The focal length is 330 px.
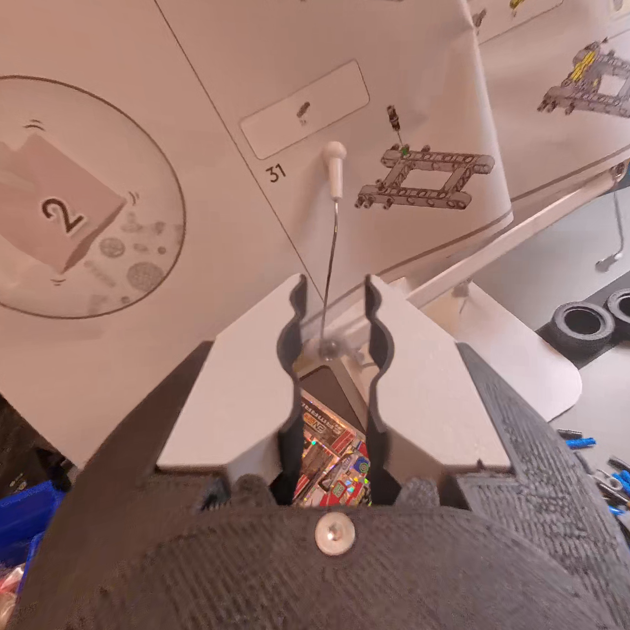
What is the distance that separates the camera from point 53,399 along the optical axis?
14.5 centimetres

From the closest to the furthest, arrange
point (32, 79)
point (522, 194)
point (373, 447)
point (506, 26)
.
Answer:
1. point (373, 447)
2. point (32, 79)
3. point (506, 26)
4. point (522, 194)

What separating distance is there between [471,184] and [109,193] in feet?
0.507

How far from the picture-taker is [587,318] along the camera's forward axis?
27.4 cm

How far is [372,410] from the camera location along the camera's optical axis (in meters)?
0.074

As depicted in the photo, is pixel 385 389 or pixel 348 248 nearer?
pixel 385 389

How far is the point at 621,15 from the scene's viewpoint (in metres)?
0.144

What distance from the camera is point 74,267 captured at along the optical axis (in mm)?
135

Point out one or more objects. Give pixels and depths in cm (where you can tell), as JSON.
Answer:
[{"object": "wire page holder", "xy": [334, 171]}, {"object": "open instruction booklet", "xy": [242, 57], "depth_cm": 12.7}, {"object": "sticker sheet", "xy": [327, 460], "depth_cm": 29.4}]

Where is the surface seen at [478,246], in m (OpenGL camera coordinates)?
(0.087, 0.036, -0.166)

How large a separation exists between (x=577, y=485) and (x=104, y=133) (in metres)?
0.173

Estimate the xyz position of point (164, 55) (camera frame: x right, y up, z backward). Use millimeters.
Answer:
(-54, 95, -123)

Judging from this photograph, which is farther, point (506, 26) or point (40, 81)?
point (506, 26)

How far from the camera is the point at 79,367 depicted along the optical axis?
144 mm

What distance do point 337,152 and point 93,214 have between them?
3.95 inches

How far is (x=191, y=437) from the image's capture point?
71 millimetres

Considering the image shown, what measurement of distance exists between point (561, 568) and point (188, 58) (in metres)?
0.176

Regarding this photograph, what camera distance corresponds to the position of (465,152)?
145 mm
